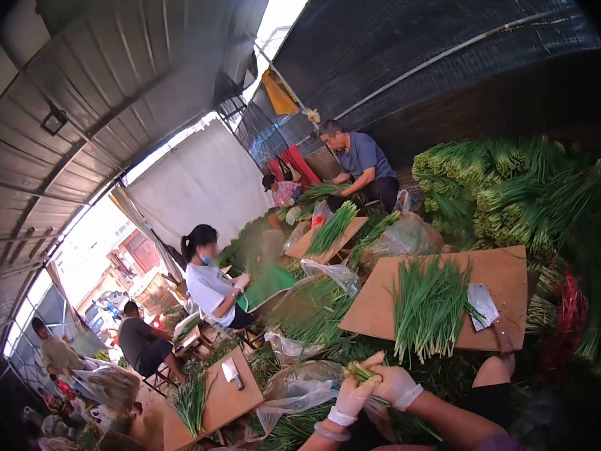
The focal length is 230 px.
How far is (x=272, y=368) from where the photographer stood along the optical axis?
120.1 centimetres

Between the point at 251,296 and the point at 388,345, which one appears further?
the point at 251,296

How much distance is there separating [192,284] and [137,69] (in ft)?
7.171

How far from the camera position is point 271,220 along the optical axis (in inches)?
128.28

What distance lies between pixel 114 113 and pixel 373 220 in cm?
301.7

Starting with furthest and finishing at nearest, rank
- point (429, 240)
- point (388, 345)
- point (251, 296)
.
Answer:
point (251, 296)
point (429, 240)
point (388, 345)

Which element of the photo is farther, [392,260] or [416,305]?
[392,260]

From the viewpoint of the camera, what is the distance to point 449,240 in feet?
4.052

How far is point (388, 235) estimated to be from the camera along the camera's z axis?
1.274 m

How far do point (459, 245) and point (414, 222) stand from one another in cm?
34.0

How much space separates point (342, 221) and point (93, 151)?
10.284 ft

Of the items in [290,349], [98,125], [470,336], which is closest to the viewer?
[470,336]

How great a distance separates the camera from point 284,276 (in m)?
1.473

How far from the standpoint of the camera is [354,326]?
30.98 inches

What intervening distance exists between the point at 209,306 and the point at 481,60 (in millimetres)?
2152

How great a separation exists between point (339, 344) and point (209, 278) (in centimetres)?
83.6

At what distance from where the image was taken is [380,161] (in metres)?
1.688

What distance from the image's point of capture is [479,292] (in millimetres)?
528

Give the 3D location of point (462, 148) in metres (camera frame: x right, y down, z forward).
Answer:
(1.026, -0.478, 1.134)

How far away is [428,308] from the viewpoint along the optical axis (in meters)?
0.601

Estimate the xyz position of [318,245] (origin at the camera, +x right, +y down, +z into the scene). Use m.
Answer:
(0.116, 0.125, 1.465)

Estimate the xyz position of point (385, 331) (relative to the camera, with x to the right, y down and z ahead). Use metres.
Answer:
(0.286, 0.358, 0.685)

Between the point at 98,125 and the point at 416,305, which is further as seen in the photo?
the point at 98,125
